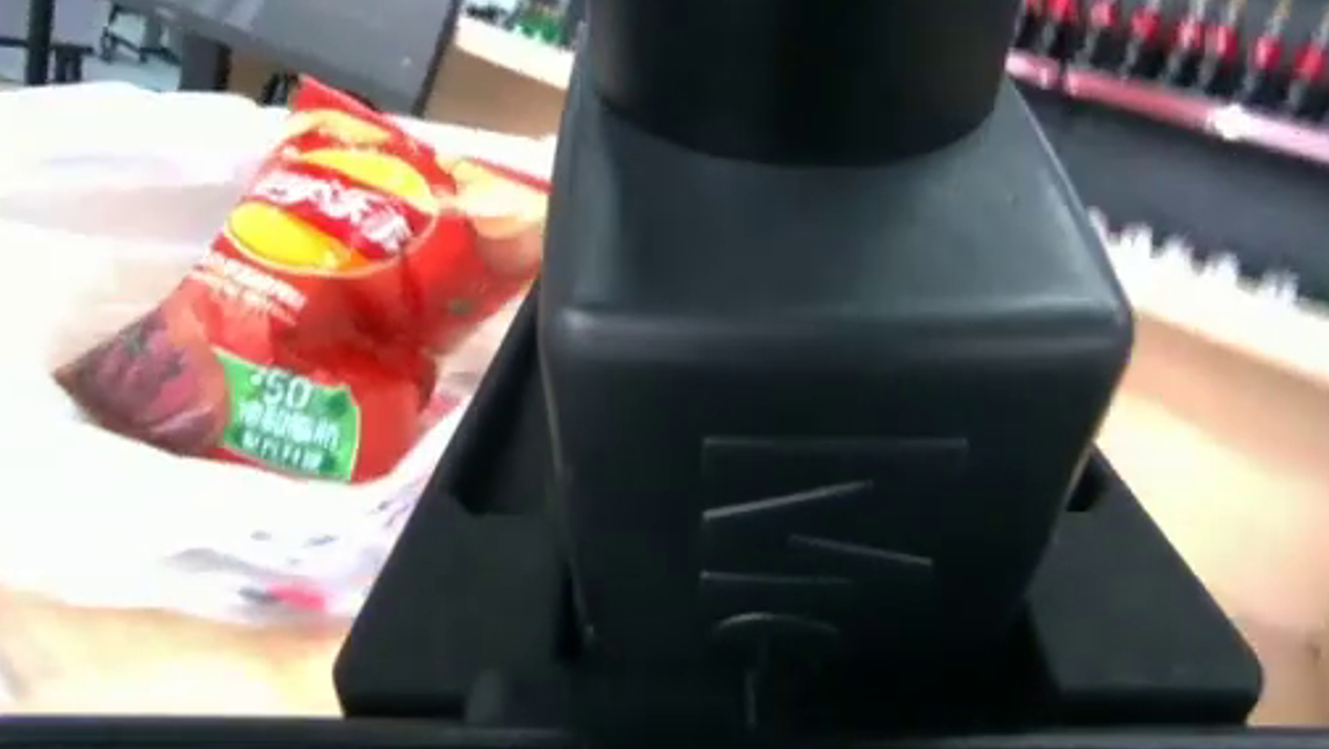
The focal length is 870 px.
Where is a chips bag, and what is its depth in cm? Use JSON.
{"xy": [270, 373], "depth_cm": 28.7}
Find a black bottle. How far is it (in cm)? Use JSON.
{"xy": [837, 333], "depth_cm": 5.4}
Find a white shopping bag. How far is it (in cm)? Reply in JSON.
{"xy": [40, 201], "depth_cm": 33.5}
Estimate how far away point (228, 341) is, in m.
0.288
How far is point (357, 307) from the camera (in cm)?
32.1
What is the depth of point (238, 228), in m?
0.307
